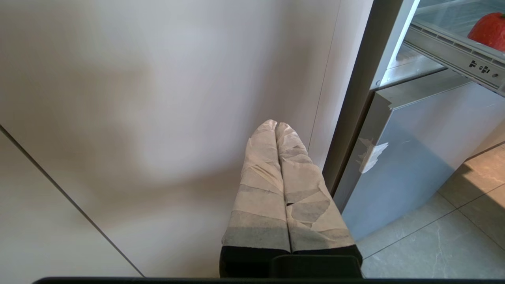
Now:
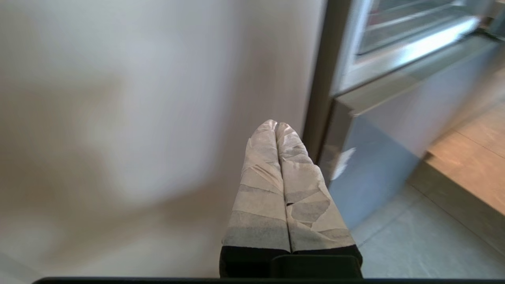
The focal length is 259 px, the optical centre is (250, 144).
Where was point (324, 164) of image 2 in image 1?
[354, 157]
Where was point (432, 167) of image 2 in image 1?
[468, 182]
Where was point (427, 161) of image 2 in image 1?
[464, 174]
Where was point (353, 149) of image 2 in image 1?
[386, 144]
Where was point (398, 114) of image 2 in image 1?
[438, 116]
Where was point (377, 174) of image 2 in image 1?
[408, 176]
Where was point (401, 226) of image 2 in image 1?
[428, 236]
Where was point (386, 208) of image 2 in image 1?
[413, 217]
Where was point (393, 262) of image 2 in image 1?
[414, 271]
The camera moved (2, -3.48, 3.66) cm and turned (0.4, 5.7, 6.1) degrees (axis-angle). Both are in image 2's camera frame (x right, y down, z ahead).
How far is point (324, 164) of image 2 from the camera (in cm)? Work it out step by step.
Same point in image 1: (354, 157)
Lens distortion: small
Without the rotation = (354, 157) rotated by (-0.4, -5.7, -6.1) degrees = (326, 149)
Parallax in y = 149 − 164 = -15 px
Pixels from centre = 149 − 144 = 5 px
Depth = (focal length × move down − pixels from centre × move ahead) / parallax = (259 × (-3.48) − 5 × 3.66) / (-15) = (-901.32 − 18.3) / (-15) = -919.62 / (-15) = 61.3 cm
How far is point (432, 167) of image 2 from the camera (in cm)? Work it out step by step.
Same point in image 1: (468, 182)
Lens distortion: small
Without the rotation = (468, 182) rotated by (-0.4, -5.7, -6.1) degrees = (430, 161)
Parallax in y = 161 − 167 = -6 px, too small to triangulate
Depth by eye ≈ 137.8 cm
